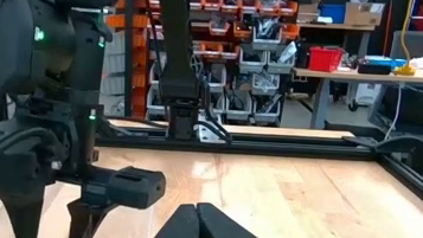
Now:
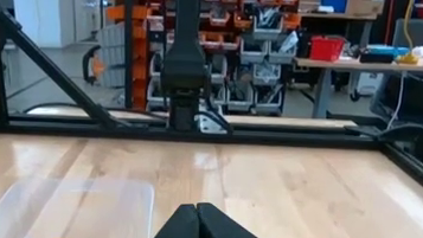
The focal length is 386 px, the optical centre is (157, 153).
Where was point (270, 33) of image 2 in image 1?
[269, 44]
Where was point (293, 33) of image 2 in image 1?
[292, 44]
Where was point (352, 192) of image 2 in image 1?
[349, 203]
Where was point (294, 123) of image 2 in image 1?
[292, 134]
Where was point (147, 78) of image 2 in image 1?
[146, 86]
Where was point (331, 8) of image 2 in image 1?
[329, 19]
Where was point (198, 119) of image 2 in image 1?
[197, 128]
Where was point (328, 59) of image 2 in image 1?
[327, 70]
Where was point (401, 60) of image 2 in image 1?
[398, 72]
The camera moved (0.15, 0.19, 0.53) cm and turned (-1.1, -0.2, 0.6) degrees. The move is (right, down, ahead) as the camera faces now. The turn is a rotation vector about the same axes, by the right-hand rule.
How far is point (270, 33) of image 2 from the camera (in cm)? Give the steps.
Same point in image 1: (269, 44)
Lens distortion: small
Corrected for the turn = (269, 44) rotated by (1.1, 0.2, -0.6) degrees = (270, 35)
Disparity in y = 35 - 33 = 2 px, too small to triangulate
Estimated depth ≈ 212.2 cm
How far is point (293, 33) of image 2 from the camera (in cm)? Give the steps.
Same point in image 1: (292, 44)
Lens distortion: small
Corrected for the turn = (292, 44) rotated by (1.1, 0.2, -0.6) degrees = (293, 34)
Disparity in y = 34 - 33 = 1 px, too small to triangulate
Estimated depth ≈ 213.5 cm
